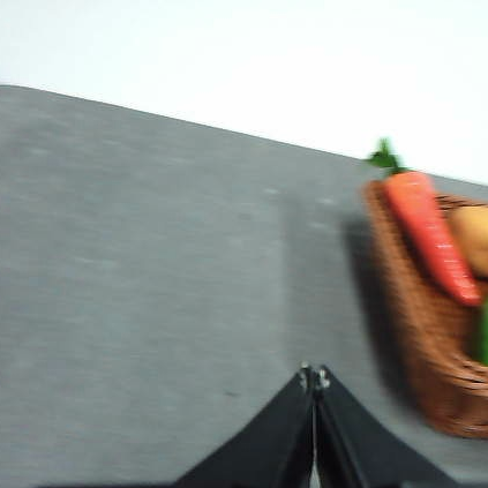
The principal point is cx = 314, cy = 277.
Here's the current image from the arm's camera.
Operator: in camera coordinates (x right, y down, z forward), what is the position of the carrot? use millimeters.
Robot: 85, -78, 465
